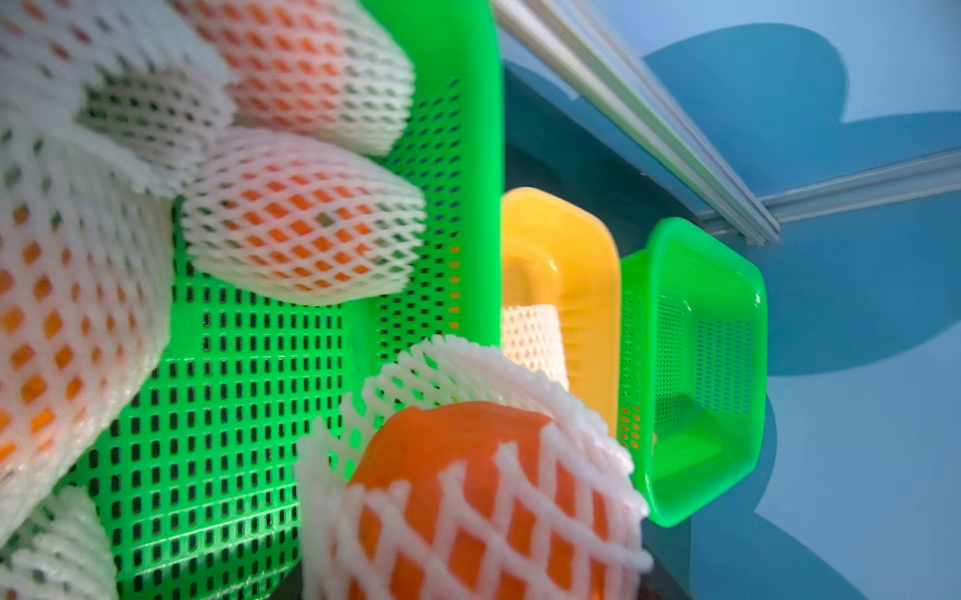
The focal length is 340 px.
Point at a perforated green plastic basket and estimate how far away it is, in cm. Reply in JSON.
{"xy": [695, 301], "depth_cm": 50.5}
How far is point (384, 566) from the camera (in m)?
0.06
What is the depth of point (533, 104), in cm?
31.8
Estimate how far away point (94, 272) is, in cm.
10.4
